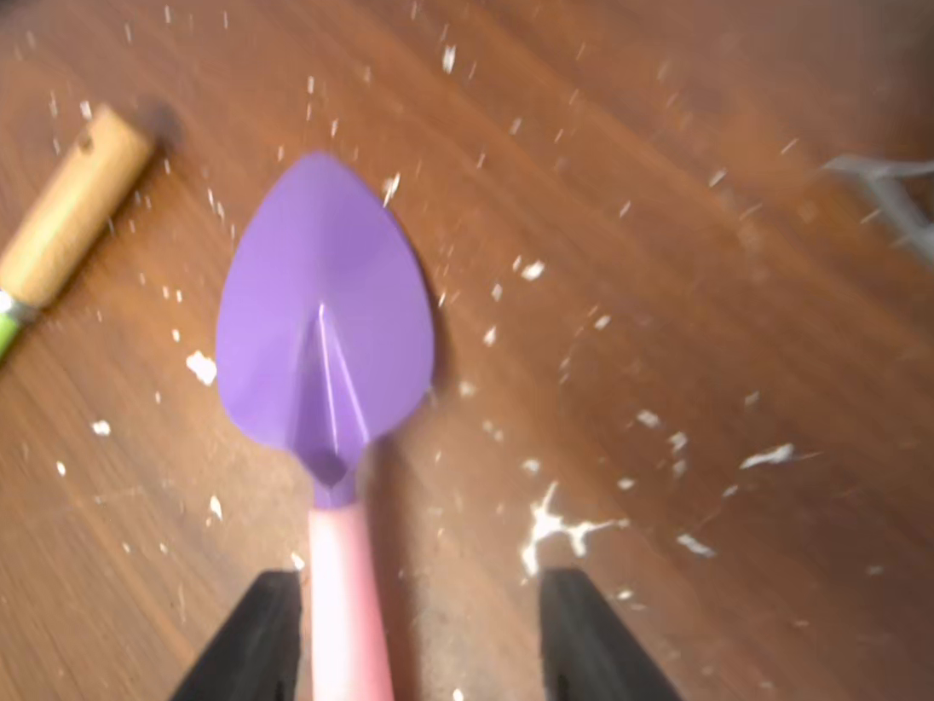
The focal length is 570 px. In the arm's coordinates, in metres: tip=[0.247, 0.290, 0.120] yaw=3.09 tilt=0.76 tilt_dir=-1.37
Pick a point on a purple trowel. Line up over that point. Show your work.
Purple trowel: at (322, 309)
Spot straight below the gripper: (474, 526)
Gap right in the picture ≈ -0.052 m
Gap up in the picture ≈ 0.068 m
Picture right, in the arm's axes = (cos(yaw), sin(yaw)) = (cos(3.09), sin(3.09)) = (-0.999, 0.052)
Picture up, in the arm's axes = (-sin(yaw), cos(yaw)) = (-0.052, -0.999)
Move = gap right × picture right + gap up × picture up = -0.052 × (-0.999, 0.052) + 0.068 × (-0.052, -0.999) = (0.048, -0.071) m
Goal = tip + move = (0.247, 0.290) + (0.048, -0.071) = (0.295, 0.219) m
Length of the move = √(0.048² + (-0.071)²) = 0.086 m
Lined up before moving (within 0.02 m)? 0.086 ≥ 0.02, so no
